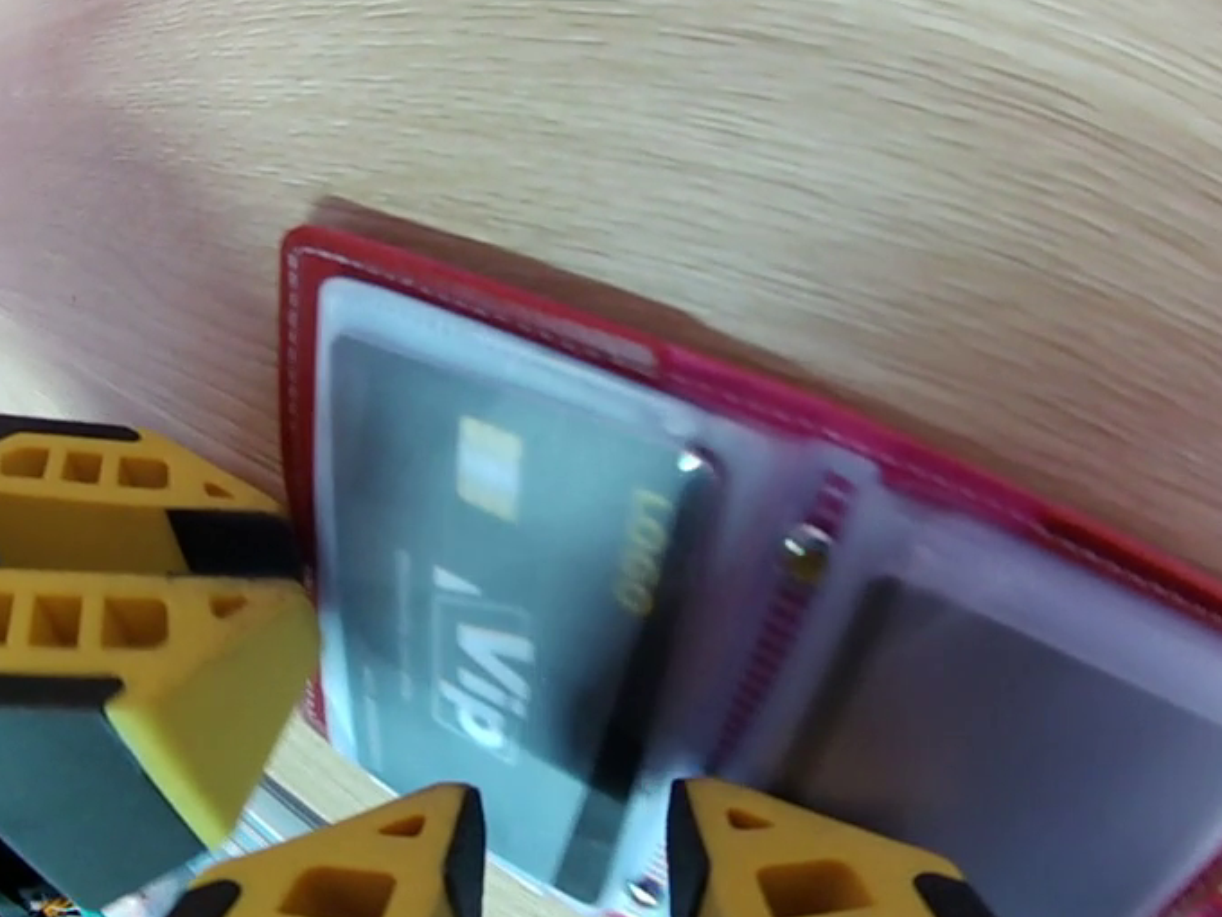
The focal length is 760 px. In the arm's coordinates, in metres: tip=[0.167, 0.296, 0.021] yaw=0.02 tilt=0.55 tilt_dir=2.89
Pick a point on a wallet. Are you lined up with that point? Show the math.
Wallet: at (619, 565)
Spot straight below the gripper: (622, 766)
Error right in the picture ≈ -0.001 m
Error up in the picture ≈ 0.033 m
Picture right, in the arm's axes = (cos(yaw), sin(yaw)) = (cos(0.02), sin(0.02)) = (1.000, 0.020)
Picture up, in the arm's axes = (-sin(yaw), cos(yaw)) = (-0.020, 1.000)
Move = error right * picture right + error up * picture up = -0.001 * (1.000, 0.020) + 0.033 * (-0.020, 1.000) = (-0.002, 0.033) m
Goal = tip + move = (0.167, 0.296) + (-0.002, 0.033) = (0.165, 0.329) m
Distance to move = sqrt((-0.002)^2 + 0.033^2) = 0.033 m
Lined up (within 0.02 m)? 0.033 >= 0.02, so no
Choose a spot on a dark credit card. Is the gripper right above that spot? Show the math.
Dark credit card: at (518, 534)
Spot straight below the gripper: (622, 766)
Error right in the picture ≈ -0.015 m
Error up in the picture ≈ 0.033 m
Picture right, in the arm's axes = (cos(yaw), sin(yaw)) = (cos(0.02), sin(0.02)) = (1.000, 0.020)
Picture up, in the arm's axes = (-sin(yaw), cos(yaw)) = (-0.020, 1.000)
Move = error right * picture right + error up * picture up = -0.015 * (1.000, 0.020) + 0.033 * (-0.020, 1.000) = (-0.016, 0.033) m
Goal = tip + move = (0.167, 0.296) + (-0.016, 0.033) = (0.151, 0.329) m
Distance to move = sqrt((-0.016)^2 + 0.033^2) = 0.037 m
Lined up (within 0.02 m)? 0.037 >= 0.02, so no
